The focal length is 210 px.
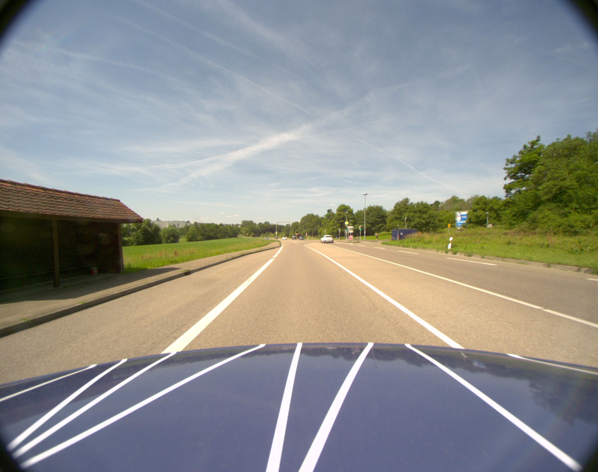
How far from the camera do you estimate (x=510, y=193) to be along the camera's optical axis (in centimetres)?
2956

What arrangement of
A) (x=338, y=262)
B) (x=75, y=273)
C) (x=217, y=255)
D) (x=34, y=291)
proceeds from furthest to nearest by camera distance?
(x=217, y=255) → (x=338, y=262) → (x=75, y=273) → (x=34, y=291)

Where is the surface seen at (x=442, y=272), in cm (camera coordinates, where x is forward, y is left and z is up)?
(869, -591, -143)

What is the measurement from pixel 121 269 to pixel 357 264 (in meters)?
11.1

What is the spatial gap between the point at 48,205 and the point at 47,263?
307 cm

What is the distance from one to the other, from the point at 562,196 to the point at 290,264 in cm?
2813

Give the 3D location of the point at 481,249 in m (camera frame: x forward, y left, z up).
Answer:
(14.51, -12.55, -0.78)

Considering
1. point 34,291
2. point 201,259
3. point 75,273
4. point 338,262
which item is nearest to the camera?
point 34,291

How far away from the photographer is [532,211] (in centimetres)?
2037

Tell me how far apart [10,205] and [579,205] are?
31.9m

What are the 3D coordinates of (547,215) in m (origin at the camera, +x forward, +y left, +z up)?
(17.34, -20.39, 1.86)

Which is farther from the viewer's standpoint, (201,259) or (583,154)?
(583,154)

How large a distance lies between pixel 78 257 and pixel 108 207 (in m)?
2.64

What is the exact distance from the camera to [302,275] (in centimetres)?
879

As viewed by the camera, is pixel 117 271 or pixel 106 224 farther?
pixel 117 271

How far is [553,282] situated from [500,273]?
4.83 feet

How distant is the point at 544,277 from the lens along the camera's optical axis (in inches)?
280

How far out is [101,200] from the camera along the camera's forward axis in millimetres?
8170

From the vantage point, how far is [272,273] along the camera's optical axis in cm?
939

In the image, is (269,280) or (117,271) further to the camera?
(117,271)

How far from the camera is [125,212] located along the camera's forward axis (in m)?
8.72

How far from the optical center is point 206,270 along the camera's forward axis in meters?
10.9

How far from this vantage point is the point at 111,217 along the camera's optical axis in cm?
770
